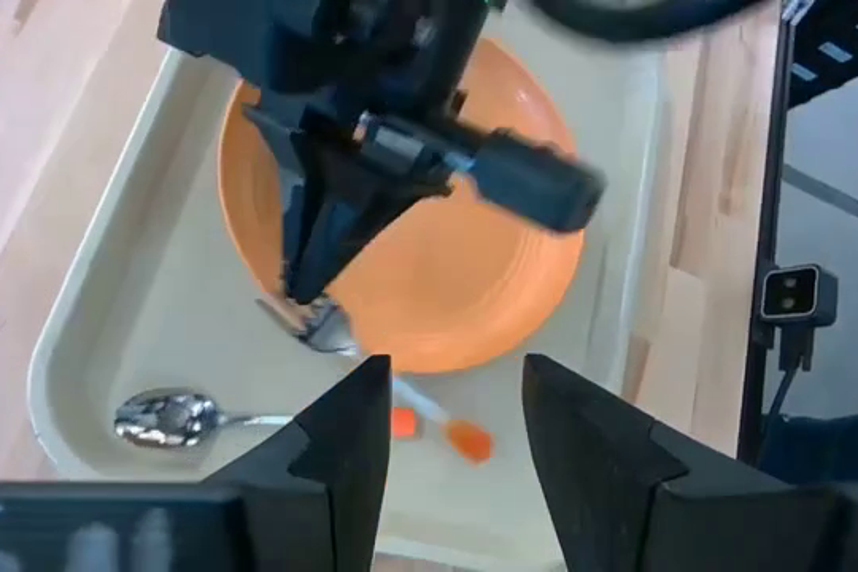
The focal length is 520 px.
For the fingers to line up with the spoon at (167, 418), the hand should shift 15.2 cm left.
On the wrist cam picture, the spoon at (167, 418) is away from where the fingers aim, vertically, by 11.2 cm down.
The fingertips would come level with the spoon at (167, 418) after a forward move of 15.1 cm.
